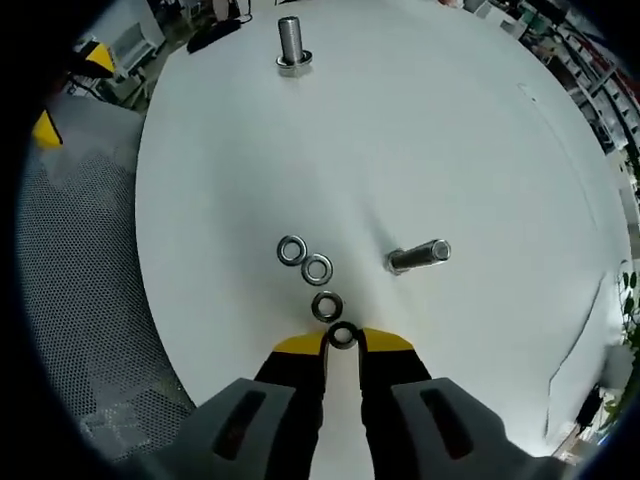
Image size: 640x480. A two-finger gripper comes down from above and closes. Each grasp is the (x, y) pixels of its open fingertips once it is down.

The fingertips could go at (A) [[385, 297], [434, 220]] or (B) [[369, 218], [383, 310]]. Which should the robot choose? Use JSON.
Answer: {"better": "A", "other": "slips"}

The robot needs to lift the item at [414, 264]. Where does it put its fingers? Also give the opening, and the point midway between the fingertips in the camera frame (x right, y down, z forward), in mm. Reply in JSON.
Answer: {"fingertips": [[403, 228], [420, 289]], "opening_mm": 33, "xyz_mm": [41, 10, 105]}

